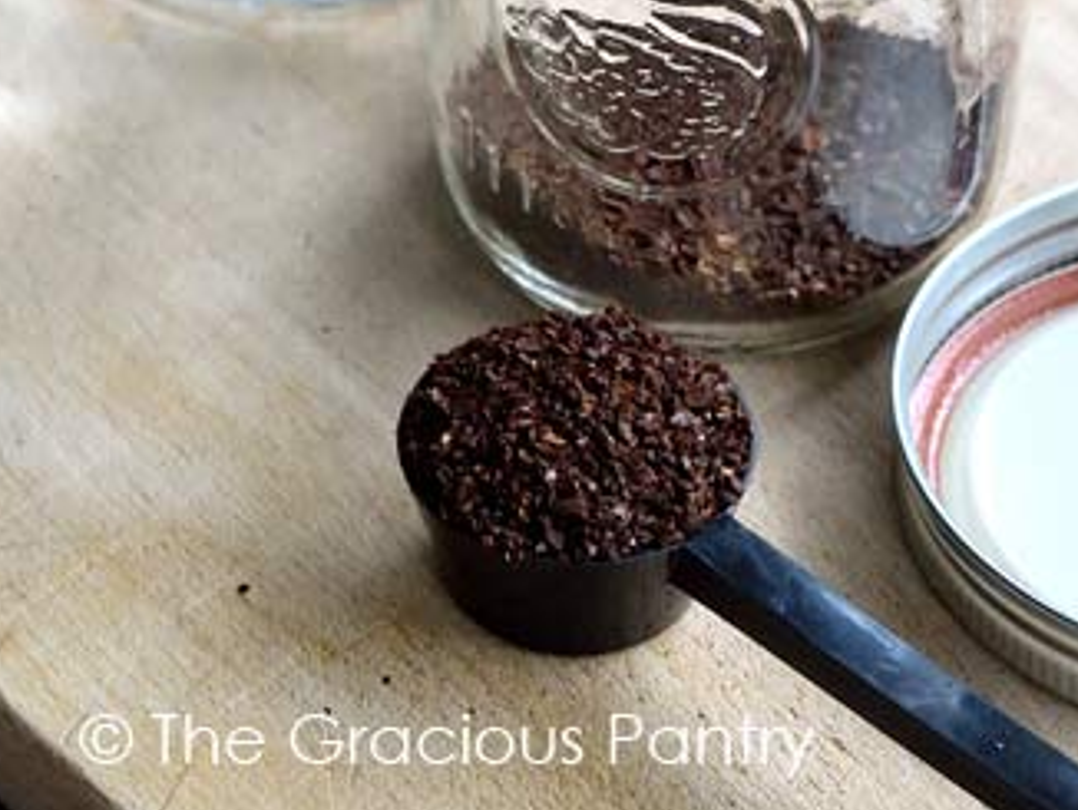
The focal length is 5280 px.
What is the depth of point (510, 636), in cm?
63.9
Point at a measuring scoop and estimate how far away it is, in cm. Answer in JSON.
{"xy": [861, 686], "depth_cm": 61.2}
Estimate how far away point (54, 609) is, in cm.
64.1
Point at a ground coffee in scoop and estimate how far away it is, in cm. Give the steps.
Position in the image: (577, 438)
Edges: (401, 434), (752, 441)
Size in the image = sqrt((752 - 401)**2 + (441 - 434)**2) = 351 px
True size ~ 4.2 cm
Depth = focal length * true size / size in the image = 5280 * 4.2 / 351 = 63.2 cm
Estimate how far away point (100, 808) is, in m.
0.619
